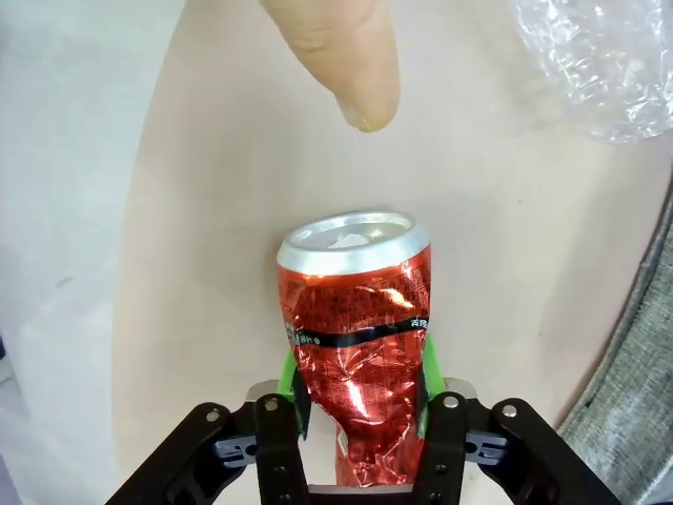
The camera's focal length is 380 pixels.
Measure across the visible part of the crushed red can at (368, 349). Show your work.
Real size ≈ 4.3 cm
Edges: (292, 349), (422, 349)
Apparent size = 422 - 292 = 130 px
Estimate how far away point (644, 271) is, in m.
0.177
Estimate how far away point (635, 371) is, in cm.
16.5
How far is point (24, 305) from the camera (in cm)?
14.5
